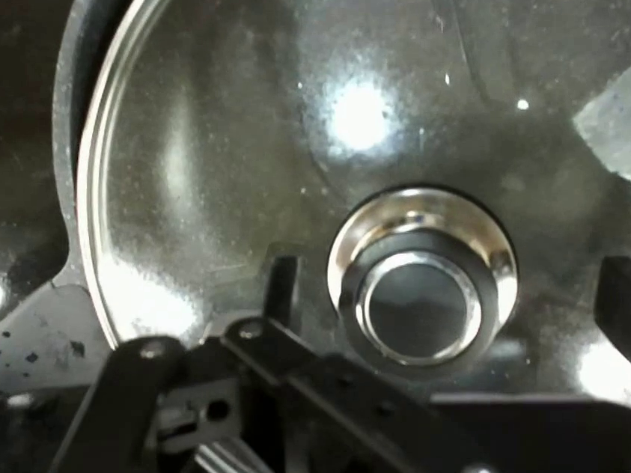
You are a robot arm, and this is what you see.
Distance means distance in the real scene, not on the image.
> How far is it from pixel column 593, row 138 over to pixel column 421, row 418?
Approximately 0.118 metres.
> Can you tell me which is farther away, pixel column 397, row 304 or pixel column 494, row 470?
Pixel column 397, row 304.
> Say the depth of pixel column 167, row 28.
Approximately 0.201 metres.
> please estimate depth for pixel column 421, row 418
Approximately 0.082 metres.
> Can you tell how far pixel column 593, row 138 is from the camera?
Approximately 0.160 metres.
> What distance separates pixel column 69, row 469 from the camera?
Approximately 0.082 metres.
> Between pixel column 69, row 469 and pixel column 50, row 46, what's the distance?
Approximately 0.247 metres.
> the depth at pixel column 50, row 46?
Approximately 0.273 metres.
